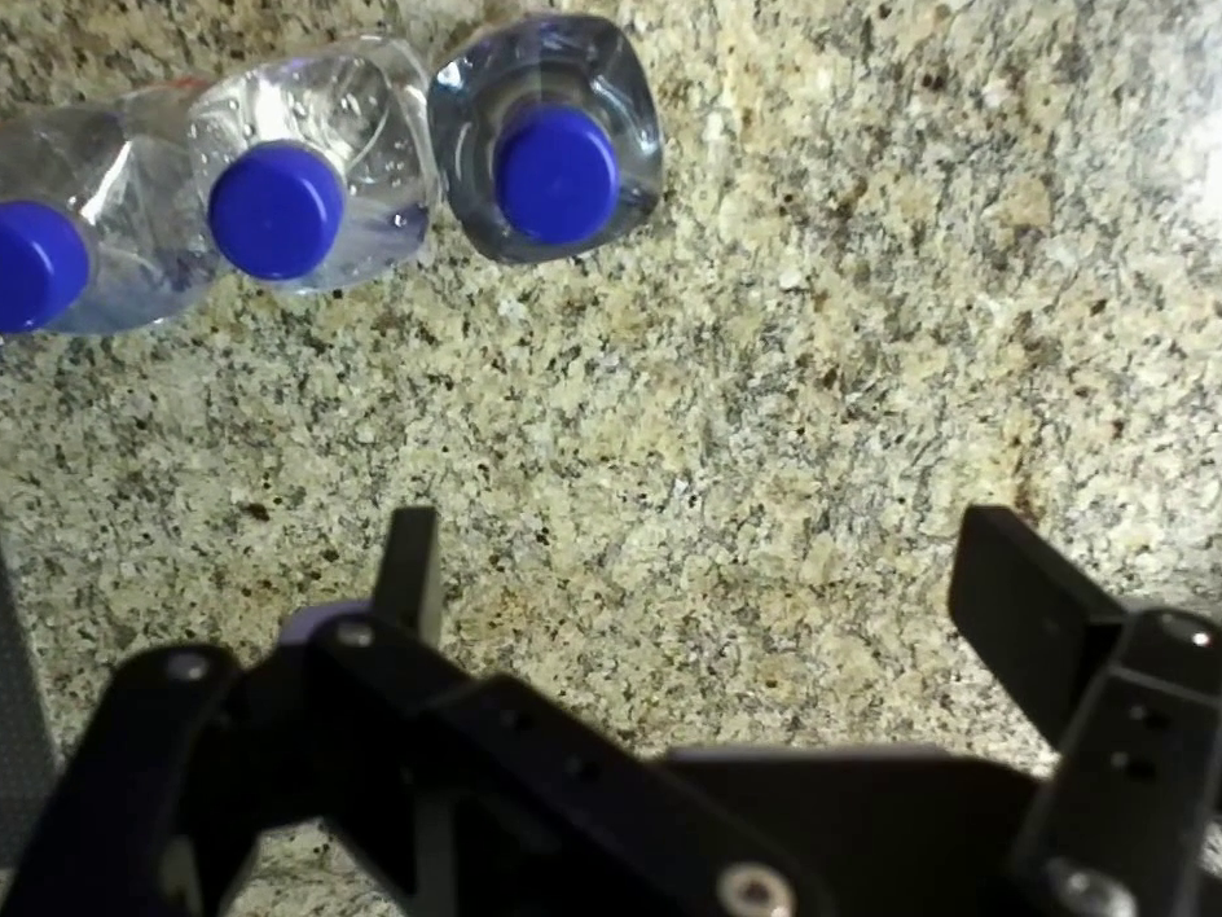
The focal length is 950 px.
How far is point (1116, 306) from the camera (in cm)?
42.5
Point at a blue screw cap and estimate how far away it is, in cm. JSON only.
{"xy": [11, 260], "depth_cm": 22.7}
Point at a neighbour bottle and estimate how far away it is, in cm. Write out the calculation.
Position in the image: (74, 258)
Endpoints: (68, 106), (83, 332)
Size in pixels = √((83 − 68)² + (332 − 106)²) = 226 px
Real size ≈ 6.2 cm
Distance from the camera = focal length × real size / size in pixels = 950 × 6.2 / 226 = 26.1 cm
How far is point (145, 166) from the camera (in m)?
0.265
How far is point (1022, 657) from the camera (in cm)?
13.9
